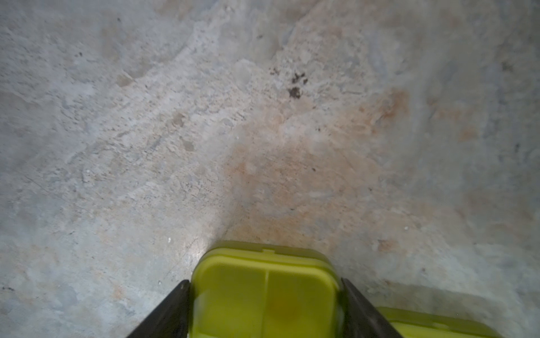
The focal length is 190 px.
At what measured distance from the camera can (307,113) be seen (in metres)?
0.094

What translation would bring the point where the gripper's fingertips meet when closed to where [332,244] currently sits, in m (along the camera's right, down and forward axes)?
(0.037, -0.018, 0.004)

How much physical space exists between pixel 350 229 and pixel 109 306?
0.150 m

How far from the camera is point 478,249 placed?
9.3cm

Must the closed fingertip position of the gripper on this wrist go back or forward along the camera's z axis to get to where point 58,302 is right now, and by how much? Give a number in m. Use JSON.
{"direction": "forward", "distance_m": 0.026}

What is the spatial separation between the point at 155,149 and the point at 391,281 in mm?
141

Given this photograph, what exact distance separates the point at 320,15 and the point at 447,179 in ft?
0.308

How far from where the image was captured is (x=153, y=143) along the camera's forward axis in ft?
0.338

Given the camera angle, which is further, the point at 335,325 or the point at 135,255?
the point at 135,255

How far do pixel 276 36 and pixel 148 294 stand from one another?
0.493 ft

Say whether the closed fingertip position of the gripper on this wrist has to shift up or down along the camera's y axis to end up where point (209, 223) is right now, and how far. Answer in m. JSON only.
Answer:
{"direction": "up", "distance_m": 0.028}

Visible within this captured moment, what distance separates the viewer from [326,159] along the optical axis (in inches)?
3.74

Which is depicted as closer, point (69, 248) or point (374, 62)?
point (374, 62)

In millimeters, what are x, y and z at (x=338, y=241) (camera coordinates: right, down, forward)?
(40, 30, 99)

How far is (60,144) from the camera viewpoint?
10.9 centimetres

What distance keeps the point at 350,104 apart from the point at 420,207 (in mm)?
58

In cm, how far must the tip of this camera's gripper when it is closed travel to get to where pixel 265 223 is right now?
2.9

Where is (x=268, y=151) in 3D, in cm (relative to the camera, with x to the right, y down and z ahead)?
(0.3, -1.3, 9.8)

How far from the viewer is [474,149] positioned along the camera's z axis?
0.289 ft

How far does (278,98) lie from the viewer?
94 millimetres

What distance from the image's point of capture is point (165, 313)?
0.225 feet

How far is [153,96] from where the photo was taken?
0.329 ft

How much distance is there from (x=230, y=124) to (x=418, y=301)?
13.0 centimetres

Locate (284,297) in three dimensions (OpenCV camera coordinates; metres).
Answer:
(0.010, 0.047, 0.081)
